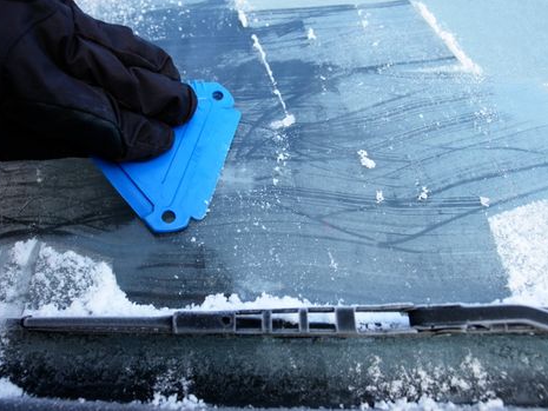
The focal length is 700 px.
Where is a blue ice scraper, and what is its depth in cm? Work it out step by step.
Pixel: (180, 165)
Endpoints: (140, 217), (232, 98)
Size in the image = √((232 − 140)² + (217 − 98)²) = 150 px
Real size ≈ 10.5 cm
Distance = focal length × real size / size in the image = 700 × 10.5 / 150 = 49.0 cm
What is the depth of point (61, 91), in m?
0.432
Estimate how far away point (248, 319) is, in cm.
42.7
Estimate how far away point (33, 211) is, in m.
0.491
